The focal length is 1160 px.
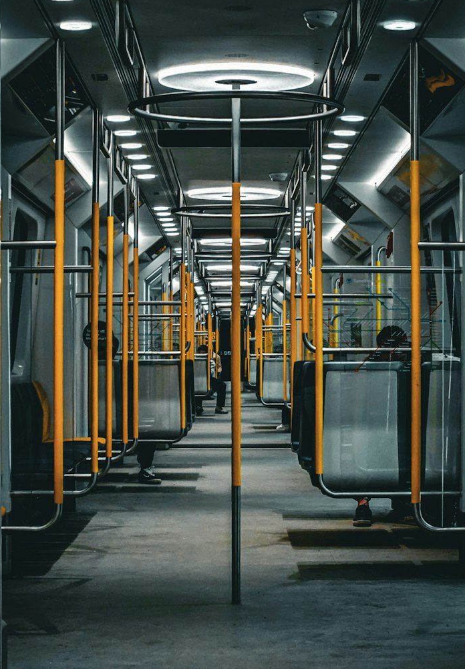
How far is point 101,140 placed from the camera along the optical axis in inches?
320

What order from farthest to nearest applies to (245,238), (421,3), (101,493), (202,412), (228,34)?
(202,412)
(245,238)
(101,493)
(228,34)
(421,3)

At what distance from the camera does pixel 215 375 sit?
27.4 meters

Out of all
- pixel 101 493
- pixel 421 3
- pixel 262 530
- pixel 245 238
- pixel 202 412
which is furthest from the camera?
pixel 202 412

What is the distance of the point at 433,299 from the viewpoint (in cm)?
798

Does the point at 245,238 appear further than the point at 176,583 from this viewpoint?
Yes

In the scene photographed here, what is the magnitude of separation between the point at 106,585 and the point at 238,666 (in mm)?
1766

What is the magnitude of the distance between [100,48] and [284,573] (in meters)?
2.95

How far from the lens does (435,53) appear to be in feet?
18.4

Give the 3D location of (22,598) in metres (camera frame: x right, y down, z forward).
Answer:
(-0.99, 1.24, 5.44)

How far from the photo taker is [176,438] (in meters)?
10.1

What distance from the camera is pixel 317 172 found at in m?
6.10

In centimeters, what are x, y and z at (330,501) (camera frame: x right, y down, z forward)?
(78, 134, 926)

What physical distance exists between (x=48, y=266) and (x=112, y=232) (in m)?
1.72

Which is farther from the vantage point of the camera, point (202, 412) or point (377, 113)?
point (202, 412)

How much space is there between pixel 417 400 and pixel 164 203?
7881mm

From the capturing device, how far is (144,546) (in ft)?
23.1

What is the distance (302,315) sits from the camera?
736 centimetres

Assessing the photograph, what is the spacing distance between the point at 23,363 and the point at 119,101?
6.96ft

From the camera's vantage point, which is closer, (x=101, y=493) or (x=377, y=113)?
(x=377, y=113)

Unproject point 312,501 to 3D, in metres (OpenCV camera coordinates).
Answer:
(0.64, 1.34, 9.27)

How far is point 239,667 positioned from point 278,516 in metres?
4.33

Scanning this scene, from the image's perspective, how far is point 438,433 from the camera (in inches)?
251
